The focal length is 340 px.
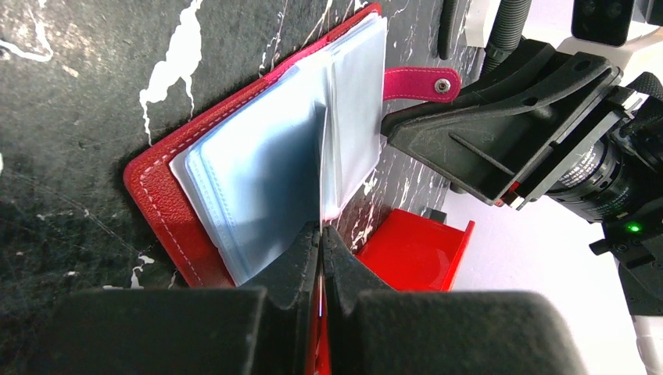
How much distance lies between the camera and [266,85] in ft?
0.402

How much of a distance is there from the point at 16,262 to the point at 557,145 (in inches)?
9.98

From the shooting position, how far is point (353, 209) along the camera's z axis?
25.0 centimetres

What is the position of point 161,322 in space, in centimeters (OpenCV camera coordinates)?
(-1.6, 1.3, 3.2)

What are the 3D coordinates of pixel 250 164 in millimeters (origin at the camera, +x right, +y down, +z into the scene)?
(-27, -9, 121)

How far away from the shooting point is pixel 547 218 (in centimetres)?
67.6

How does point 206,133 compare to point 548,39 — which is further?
point 548,39

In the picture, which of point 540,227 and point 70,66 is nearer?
point 70,66

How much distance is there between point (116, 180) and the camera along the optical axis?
0.284ft

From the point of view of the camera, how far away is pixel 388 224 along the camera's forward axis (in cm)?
32.7

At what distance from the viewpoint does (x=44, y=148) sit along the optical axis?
71 mm

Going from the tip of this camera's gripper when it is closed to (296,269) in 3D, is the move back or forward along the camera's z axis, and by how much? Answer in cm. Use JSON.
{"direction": "back", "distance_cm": 5.6}

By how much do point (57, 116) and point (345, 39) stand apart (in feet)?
0.394

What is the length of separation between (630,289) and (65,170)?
34.6cm

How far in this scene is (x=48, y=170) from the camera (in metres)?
0.073

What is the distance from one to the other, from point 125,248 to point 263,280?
4.3 centimetres

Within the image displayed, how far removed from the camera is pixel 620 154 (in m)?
0.231

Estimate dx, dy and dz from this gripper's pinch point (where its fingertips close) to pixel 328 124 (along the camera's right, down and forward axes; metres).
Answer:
(0.004, -0.049, 0.011)

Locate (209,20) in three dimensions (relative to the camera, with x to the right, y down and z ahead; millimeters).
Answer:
(-33, -49, 97)

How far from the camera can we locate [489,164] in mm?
216

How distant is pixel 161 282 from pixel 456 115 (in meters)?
0.175

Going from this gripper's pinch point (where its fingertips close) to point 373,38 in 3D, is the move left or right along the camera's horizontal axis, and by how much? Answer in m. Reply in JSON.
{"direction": "right", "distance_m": 0.027}

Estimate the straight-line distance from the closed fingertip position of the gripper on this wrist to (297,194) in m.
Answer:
0.020

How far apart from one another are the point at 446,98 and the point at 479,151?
0.039m

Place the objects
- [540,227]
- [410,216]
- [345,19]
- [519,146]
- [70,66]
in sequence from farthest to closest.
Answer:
[540,227], [410,216], [519,146], [345,19], [70,66]

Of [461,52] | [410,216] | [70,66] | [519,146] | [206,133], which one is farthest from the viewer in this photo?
[461,52]

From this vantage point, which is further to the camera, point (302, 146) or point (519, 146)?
point (519, 146)
